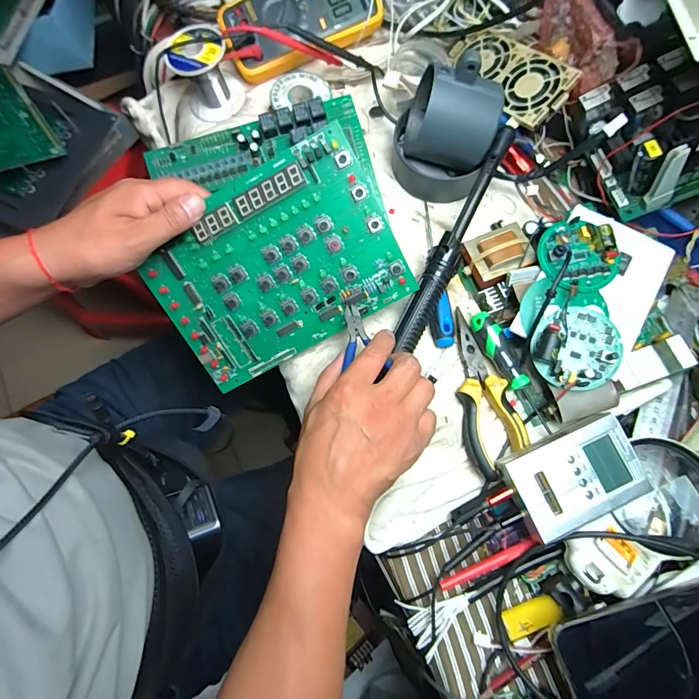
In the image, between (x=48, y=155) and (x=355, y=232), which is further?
(x=48, y=155)

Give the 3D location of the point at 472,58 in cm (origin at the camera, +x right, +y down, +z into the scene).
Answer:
(10.5, -24.9, 34.0)

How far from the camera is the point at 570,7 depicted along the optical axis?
38.4 centimetres

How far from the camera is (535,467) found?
320 millimetres

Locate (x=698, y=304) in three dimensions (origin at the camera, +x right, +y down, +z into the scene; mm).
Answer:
(334, -43, 381)

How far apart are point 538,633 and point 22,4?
106.5cm

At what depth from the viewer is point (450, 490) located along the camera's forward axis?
1.184 ft

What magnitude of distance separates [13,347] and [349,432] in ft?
3.965

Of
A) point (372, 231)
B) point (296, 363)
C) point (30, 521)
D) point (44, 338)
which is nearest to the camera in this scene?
point (30, 521)

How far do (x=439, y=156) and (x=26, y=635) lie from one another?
1.620ft

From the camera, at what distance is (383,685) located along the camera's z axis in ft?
2.720

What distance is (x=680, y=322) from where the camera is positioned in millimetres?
381

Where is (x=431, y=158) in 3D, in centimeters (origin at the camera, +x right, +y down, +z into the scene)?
(8.5, -19.6, 41.0)

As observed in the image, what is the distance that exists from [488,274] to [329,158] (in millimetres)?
182

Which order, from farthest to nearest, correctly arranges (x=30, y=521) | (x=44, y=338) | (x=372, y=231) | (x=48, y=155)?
1. (x=44, y=338)
2. (x=48, y=155)
3. (x=372, y=231)
4. (x=30, y=521)

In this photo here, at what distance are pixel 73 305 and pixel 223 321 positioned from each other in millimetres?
750

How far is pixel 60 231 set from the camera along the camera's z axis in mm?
296

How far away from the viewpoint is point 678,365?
34.8 cm

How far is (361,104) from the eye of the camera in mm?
470

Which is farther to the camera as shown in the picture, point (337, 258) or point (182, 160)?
point (182, 160)

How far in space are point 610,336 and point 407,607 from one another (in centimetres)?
29.4

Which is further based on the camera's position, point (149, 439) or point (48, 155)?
point (48, 155)

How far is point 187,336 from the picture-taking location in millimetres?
376
